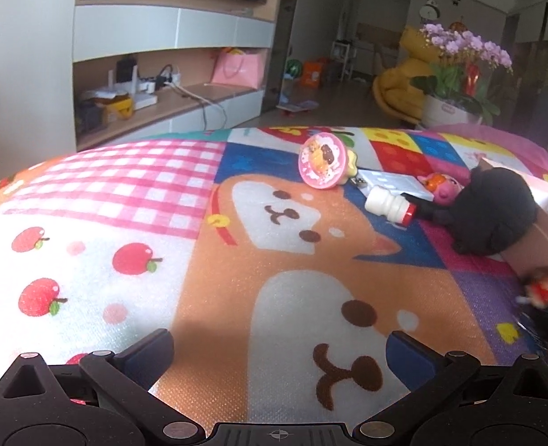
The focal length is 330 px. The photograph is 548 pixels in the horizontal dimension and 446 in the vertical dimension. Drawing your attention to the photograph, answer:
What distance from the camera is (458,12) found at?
4093mm

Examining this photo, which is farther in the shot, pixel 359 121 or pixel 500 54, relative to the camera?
pixel 359 121

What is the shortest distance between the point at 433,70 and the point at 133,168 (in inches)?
50.12

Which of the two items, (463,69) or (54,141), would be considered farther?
(463,69)

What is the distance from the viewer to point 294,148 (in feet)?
1.328

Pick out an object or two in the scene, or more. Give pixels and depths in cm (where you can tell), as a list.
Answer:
- black plush (493,212): 23.6 cm
- colourful mat (99,207): 23.6 cm
- doll (542,292)
- red cap (408,215): 28.0 cm
- flower pot (455,91): 111.8 cm
- round pink toy (322,160): 31.8 cm

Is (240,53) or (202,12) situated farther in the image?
(240,53)

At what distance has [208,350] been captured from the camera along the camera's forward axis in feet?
0.507

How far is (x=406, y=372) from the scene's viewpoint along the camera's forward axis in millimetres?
107

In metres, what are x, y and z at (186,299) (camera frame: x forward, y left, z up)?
(0.180, 0.050, -0.043)

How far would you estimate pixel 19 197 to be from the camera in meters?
0.240

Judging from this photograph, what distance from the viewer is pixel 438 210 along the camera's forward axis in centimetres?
28.7

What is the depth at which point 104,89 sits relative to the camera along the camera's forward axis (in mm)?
1224

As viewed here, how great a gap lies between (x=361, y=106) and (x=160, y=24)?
2.698 m

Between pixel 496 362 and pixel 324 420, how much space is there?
0.411 ft

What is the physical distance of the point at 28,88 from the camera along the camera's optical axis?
712 millimetres

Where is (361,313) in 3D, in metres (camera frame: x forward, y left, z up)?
(0.192, -0.053, -0.054)

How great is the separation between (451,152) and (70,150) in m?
1.095
